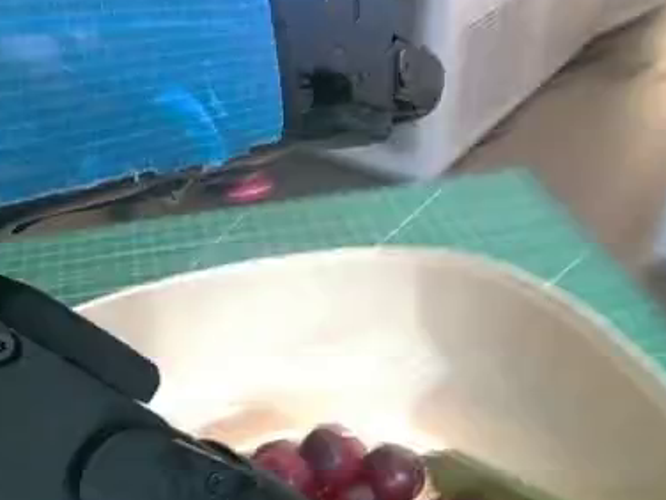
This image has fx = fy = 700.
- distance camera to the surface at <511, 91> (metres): 1.742
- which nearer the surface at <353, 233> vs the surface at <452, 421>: surface at <452, 421>
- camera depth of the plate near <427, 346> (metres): 0.288
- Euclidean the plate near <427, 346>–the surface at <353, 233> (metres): 0.129
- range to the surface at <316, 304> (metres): 0.281
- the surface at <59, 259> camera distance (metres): 0.390
